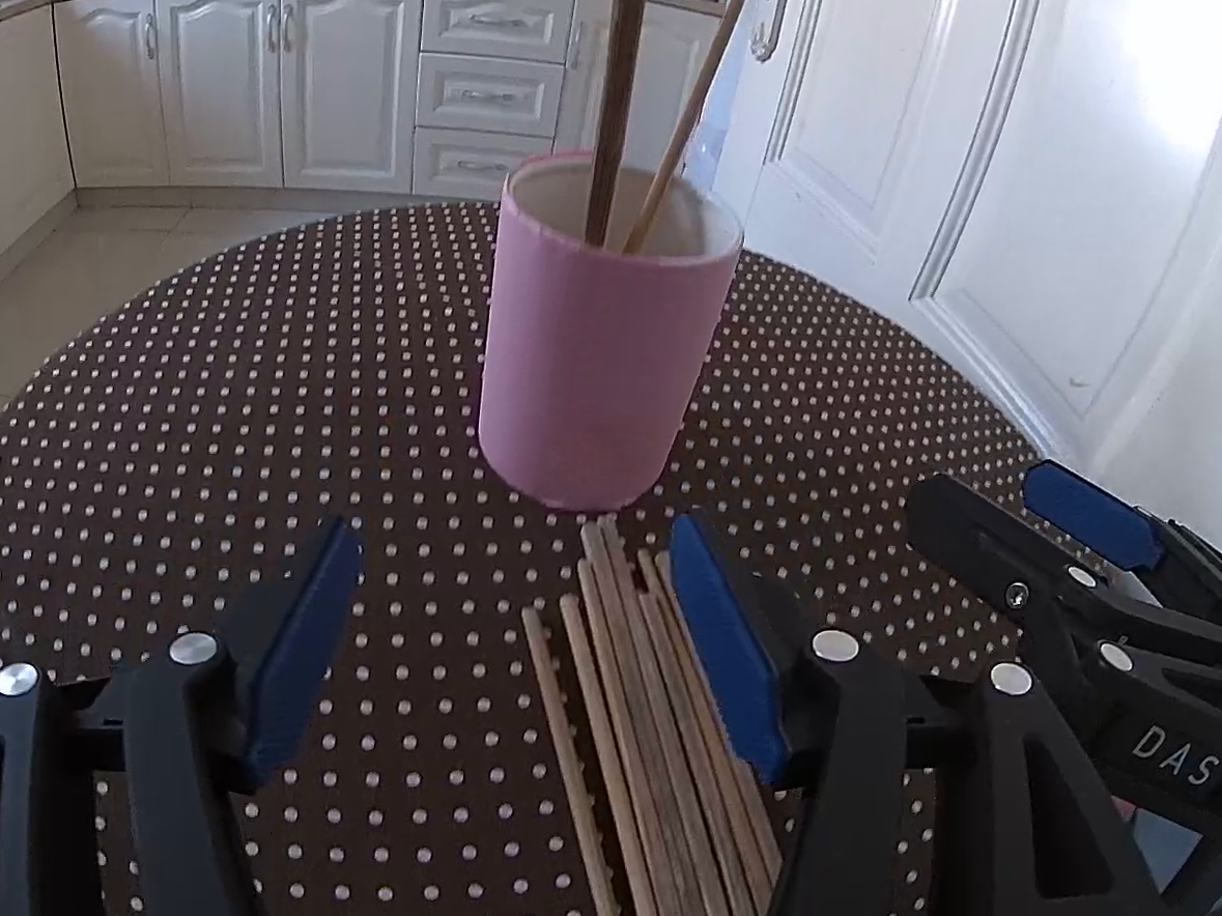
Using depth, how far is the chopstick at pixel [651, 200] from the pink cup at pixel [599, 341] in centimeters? 6.5 cm
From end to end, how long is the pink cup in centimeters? 12.5 cm
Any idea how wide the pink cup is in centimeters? 7.0 cm
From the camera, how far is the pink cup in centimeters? 18.3 cm
